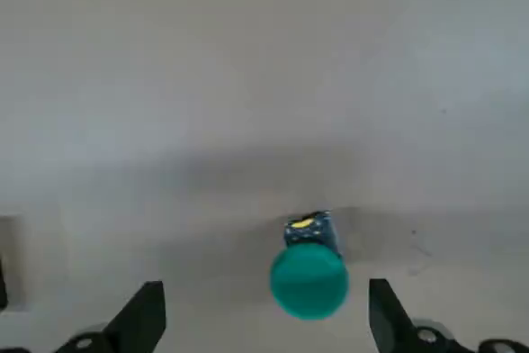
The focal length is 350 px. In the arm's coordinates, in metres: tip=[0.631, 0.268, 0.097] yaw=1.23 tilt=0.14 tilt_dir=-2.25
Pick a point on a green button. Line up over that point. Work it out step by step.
Green button: at (309, 275)
Where the gripper would land: (276, 268)
Gap right in the image ≈ 0.016 m
Gap up in the image ≈ -0.003 m
Image right, in the arm's axes = (cos(yaw), sin(yaw)) = (cos(1.23), sin(1.23)) = (0.334, 0.942)
Image up, in the arm's axes = (-sin(yaw), cos(yaw)) = (-0.942, 0.334)
Move = gap right × image right + gap up × image up = 0.016 × (0.334, 0.942) + (-0.003) × (-0.942, 0.334) = (0.008, 0.014) m
Goal = tip + move = (0.631, 0.268) + (0.008, 0.014) = (0.639, 0.282) m
Distance to move = √(0.008² + 0.014²) = 0.016 m
Lined up before the move (within 0.02 m)? 0.016 < 0.02, so yes
